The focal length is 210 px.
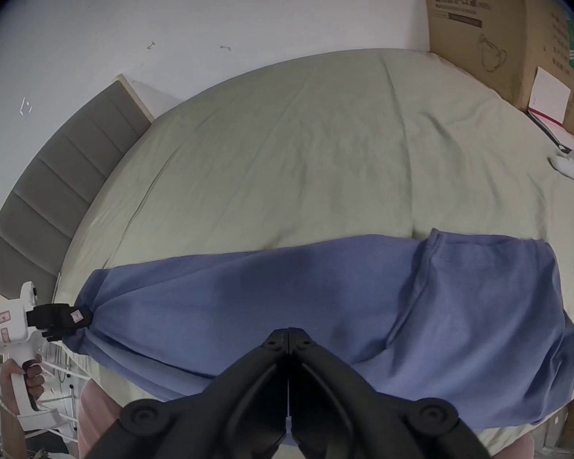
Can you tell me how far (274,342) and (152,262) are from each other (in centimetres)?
24.6

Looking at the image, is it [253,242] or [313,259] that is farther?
[253,242]

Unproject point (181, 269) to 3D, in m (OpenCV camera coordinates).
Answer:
(-0.126, 0.046, 0.224)

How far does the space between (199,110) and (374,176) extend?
0.649m

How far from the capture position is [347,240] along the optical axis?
0.180 m

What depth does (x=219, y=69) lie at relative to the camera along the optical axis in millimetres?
767

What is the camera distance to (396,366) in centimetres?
10.9

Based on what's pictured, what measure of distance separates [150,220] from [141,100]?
107.1 centimetres

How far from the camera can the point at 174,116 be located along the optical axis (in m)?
0.719

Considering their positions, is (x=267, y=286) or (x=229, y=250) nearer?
(x=267, y=286)

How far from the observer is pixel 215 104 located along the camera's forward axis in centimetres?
57.7

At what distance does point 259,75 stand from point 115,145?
727 millimetres

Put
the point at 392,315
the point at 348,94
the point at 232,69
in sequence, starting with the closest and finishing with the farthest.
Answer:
the point at 392,315
the point at 348,94
the point at 232,69

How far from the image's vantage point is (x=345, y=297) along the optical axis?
15.4 cm

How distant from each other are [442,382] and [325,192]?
0.701 ft

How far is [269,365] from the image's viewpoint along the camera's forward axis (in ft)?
0.226

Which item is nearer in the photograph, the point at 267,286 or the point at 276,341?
the point at 276,341

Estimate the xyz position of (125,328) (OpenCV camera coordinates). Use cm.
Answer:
(-20.8, 12.3, 19.1)

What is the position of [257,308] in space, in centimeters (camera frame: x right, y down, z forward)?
(-2.6, 6.8, 16.9)

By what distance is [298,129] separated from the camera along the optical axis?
32.1cm

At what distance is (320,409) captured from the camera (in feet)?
0.184

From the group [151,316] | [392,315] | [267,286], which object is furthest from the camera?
[151,316]

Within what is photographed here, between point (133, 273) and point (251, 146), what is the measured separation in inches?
10.82
